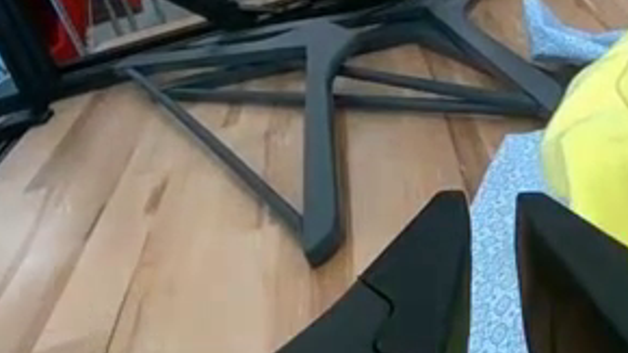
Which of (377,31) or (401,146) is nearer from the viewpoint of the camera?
(401,146)

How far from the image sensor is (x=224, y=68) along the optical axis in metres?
0.670

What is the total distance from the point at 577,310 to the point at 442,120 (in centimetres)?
38.5

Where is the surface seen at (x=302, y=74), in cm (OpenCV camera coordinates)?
(-0.9, -8.9, 61.2)

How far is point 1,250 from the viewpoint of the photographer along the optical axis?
493 millimetres

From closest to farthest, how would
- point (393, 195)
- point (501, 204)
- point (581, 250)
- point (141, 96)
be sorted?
point (581, 250) → point (501, 204) → point (393, 195) → point (141, 96)

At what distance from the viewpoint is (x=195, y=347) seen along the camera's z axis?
0.349 meters

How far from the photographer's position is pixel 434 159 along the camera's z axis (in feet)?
1.368

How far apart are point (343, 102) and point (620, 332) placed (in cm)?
46.0

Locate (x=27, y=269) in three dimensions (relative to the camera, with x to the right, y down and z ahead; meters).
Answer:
(-0.170, 0.054, 0.463)

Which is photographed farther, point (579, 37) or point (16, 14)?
point (16, 14)

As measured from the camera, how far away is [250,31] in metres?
0.734

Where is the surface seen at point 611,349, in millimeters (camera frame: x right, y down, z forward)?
(28, 17, 65)

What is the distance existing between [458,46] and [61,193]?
0.312 meters

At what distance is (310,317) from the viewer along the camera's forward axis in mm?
340

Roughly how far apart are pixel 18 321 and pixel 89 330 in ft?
0.173

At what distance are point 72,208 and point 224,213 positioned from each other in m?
0.128

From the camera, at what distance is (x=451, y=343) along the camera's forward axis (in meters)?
0.066

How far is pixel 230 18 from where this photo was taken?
0.751 m

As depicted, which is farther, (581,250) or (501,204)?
(501,204)

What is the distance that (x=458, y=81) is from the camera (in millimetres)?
500

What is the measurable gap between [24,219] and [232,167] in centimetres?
15.2

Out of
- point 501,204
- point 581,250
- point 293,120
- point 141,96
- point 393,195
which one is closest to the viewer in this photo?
point 581,250
